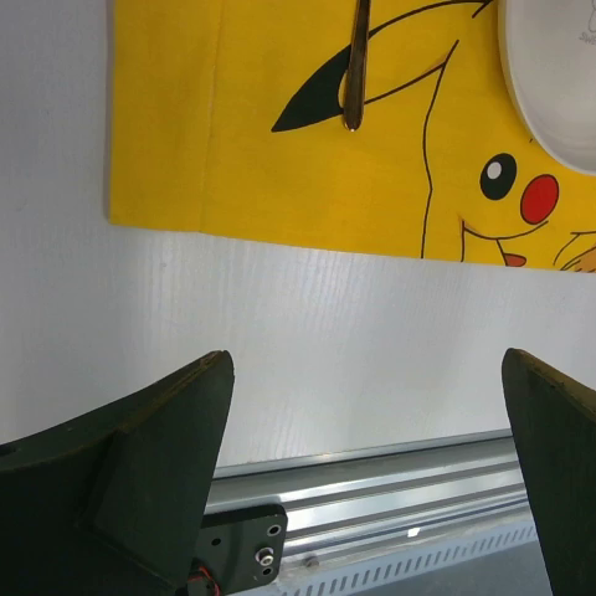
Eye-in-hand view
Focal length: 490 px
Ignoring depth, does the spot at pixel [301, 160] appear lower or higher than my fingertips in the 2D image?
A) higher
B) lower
A) higher

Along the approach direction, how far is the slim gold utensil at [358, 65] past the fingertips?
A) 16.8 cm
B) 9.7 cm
A) 16.8 cm

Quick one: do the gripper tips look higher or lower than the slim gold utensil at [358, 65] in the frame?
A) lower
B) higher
A) lower

